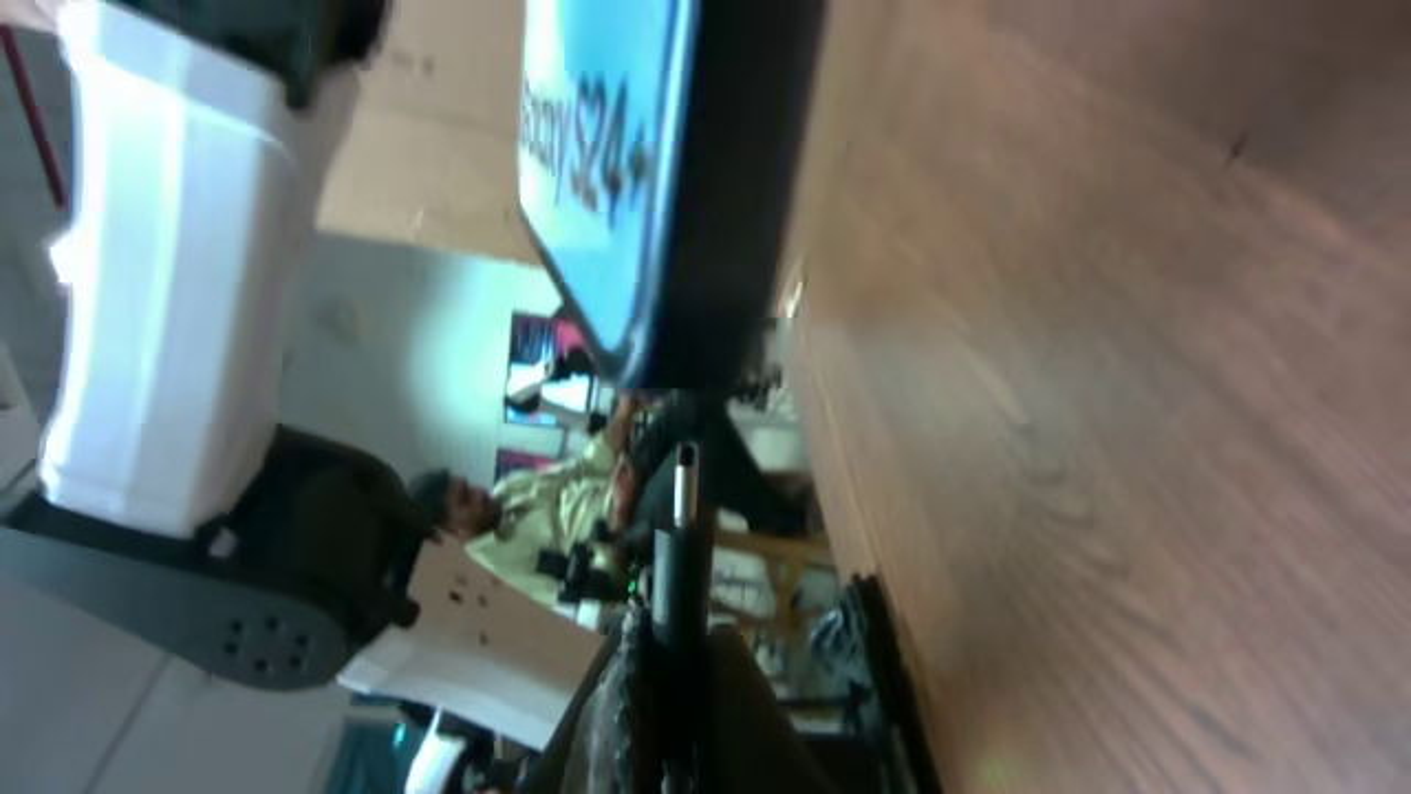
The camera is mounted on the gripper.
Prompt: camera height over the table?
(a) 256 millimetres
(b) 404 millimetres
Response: a

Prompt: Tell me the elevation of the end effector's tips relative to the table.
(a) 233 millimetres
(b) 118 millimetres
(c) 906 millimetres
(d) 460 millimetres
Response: a

